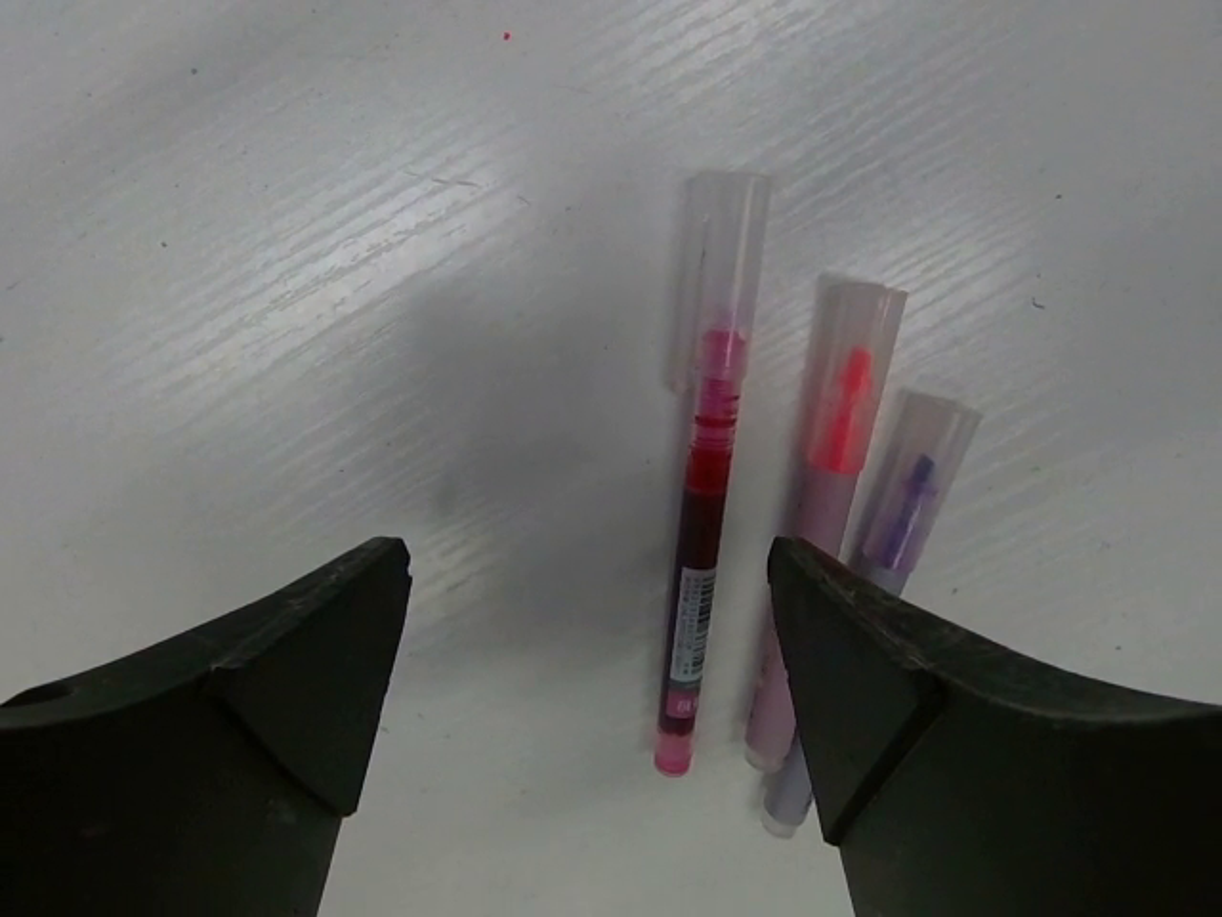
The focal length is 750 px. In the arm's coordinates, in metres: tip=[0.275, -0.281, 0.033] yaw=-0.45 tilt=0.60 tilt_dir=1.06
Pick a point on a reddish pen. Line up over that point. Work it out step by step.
Reddish pen: at (728, 201)
Spot straight below the gripper: (586, 516)
Gap right in the image: about 0.030 m
Gap up in the image: about 0.068 m
Image right, in the arm's axes = (cos(yaw), sin(yaw)) = (cos(-0.45), sin(-0.45)) = (0.900, -0.435)
Image up, in the arm's axes = (-sin(yaw), cos(yaw)) = (0.435, 0.900)
Move = gap right * image right + gap up * image up = 0.030 * (0.900, -0.435) + 0.068 * (0.435, 0.900) = (0.057, 0.048) m
Goal = tip + move = (0.275, -0.281) + (0.057, 0.048) = (0.332, -0.233) m
Distance to move = sqrt(0.057^2 + 0.048^2) = 0.075 m
Already lined up (within 0.02 m)? 0.075 >= 0.02, so no
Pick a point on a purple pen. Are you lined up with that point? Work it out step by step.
Purple pen: at (936, 428)
Spot straight below the gripper: (586, 516)
Gap right in the image: about 0.077 m
Gap up in the image: about 0.020 m
Image right, in the arm's axes = (cos(yaw), sin(yaw)) = (cos(-0.45), sin(-0.45)) = (0.900, -0.435)
Image up, in the arm's axes = (-sin(yaw), cos(yaw)) = (0.435, 0.900)
Move = gap right * image right + gap up * image up = 0.077 * (0.900, -0.435) + 0.020 * (0.435, 0.900) = (0.078, -0.015) m
Goal = tip + move = (0.275, -0.281) + (0.078, -0.015) = (0.353, -0.296) m
Distance to move = sqrt(0.078^2 + (-0.015)^2) = 0.079 m
Lined up (within 0.02 m)? 0.079 >= 0.02, so no
